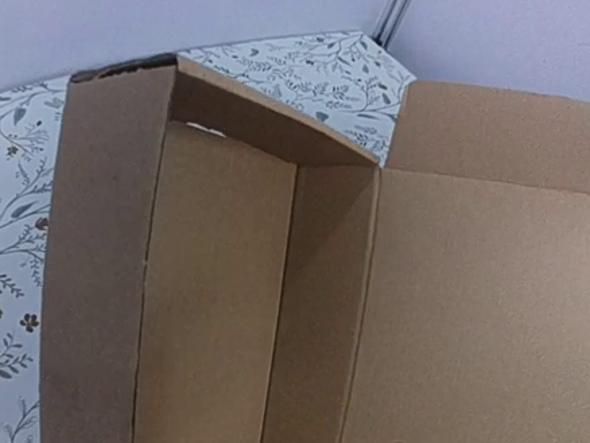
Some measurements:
the spot at (430, 341) distance from lens - 26.6 cm
the spot at (447, 306) camera distance - 26.5 cm
sensor-to-spot at (486, 311) distance - 26.0 cm
